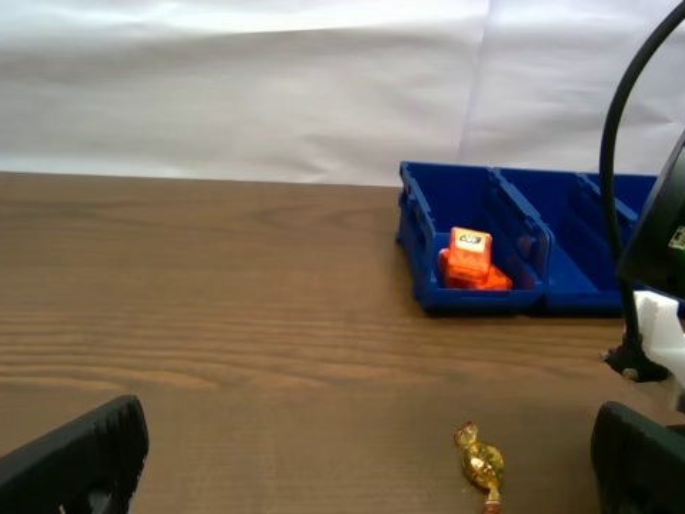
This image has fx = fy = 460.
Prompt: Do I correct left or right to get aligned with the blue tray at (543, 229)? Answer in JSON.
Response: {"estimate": "right"}

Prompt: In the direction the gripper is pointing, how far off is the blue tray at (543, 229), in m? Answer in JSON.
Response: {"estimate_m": 0.28}

